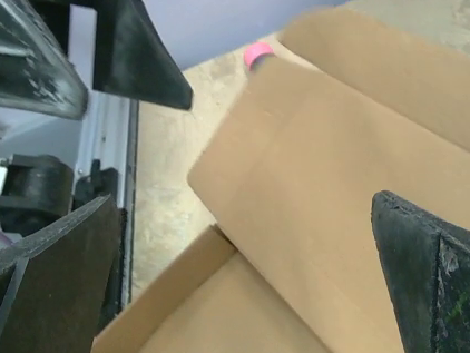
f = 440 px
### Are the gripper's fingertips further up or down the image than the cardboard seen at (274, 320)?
In the image, the gripper's fingertips appear further up.

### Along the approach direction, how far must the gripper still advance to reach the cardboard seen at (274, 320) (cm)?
Around 5.9 cm to go.

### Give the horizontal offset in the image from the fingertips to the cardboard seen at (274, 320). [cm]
Around 2.9 cm right.

